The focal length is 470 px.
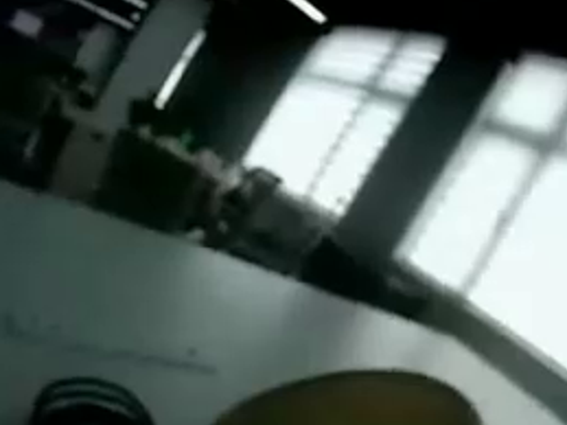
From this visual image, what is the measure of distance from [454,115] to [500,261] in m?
1.15

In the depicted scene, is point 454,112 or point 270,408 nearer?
point 270,408

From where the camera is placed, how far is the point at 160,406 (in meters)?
0.45

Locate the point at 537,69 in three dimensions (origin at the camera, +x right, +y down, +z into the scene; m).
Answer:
(1.622, -1.052, 2.692)

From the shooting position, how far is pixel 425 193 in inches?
116.73

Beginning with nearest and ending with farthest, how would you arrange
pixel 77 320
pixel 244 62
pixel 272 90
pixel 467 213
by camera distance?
pixel 77 320
pixel 467 213
pixel 272 90
pixel 244 62

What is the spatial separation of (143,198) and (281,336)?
1.29m

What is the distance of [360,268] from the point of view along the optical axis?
8.966 ft

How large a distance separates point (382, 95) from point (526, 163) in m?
1.47

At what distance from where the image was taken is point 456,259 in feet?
8.58

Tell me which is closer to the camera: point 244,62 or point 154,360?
point 154,360

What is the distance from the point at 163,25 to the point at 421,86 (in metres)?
3.31

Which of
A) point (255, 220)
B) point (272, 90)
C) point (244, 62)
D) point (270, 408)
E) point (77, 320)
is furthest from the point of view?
point (244, 62)

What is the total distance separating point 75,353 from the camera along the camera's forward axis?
0.46 m

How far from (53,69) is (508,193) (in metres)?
5.14

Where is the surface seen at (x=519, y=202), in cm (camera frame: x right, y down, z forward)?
(135.1, -10.9, 246.1)

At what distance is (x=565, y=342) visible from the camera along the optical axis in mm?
1961

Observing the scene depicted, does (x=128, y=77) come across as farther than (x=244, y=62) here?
No

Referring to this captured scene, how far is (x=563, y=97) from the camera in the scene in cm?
248.4

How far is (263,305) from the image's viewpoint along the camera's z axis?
3.331 feet

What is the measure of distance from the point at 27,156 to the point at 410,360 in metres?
2.56

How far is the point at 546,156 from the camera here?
7.999 ft

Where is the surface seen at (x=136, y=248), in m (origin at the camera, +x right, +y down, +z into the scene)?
(-0.305, 0.064, 0.935)
